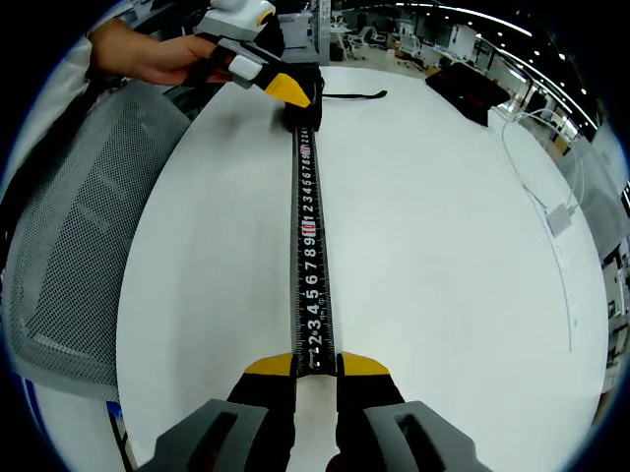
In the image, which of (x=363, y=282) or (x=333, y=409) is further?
(x=363, y=282)

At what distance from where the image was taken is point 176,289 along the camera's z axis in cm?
14.5

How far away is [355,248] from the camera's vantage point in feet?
0.535

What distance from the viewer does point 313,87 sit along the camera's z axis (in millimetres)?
183

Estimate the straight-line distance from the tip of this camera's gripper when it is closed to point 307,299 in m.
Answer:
0.033

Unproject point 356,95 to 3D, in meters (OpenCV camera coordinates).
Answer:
(0.065, -0.262, 0.278)

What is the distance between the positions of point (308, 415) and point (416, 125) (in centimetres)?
37.2

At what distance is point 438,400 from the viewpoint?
0.110 meters

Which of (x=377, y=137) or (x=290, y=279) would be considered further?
(x=377, y=137)

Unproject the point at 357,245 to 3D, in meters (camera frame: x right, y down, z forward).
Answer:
(0.032, -0.004, 0.165)

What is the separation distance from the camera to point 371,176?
0.647 ft

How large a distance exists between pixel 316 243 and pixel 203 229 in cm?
10.6

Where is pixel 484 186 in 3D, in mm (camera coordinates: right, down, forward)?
(224, -86, 204)

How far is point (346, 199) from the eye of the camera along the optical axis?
0.184m

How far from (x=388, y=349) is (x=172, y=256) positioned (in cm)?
19.7

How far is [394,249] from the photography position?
16.3 centimetres

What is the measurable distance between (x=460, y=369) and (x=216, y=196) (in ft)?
0.897

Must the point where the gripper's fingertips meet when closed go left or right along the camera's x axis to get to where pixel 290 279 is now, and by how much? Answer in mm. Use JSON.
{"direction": "left", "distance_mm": 24}

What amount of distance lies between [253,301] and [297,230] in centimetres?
6.3

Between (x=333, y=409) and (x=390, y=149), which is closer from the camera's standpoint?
(x=333, y=409)

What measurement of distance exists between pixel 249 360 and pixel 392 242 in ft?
0.472

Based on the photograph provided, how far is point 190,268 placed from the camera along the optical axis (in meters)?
0.153

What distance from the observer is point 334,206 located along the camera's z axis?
180mm

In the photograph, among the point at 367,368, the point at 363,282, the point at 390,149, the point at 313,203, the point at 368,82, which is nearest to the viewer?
the point at 367,368

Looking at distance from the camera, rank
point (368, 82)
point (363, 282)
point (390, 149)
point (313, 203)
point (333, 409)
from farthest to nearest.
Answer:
point (368, 82) > point (390, 149) > point (313, 203) > point (363, 282) > point (333, 409)

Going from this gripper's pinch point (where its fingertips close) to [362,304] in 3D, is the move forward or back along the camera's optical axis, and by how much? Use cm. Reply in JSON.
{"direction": "forward", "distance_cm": 1.9}

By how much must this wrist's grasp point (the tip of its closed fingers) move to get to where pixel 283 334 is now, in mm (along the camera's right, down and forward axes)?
(-28, -3, 9)
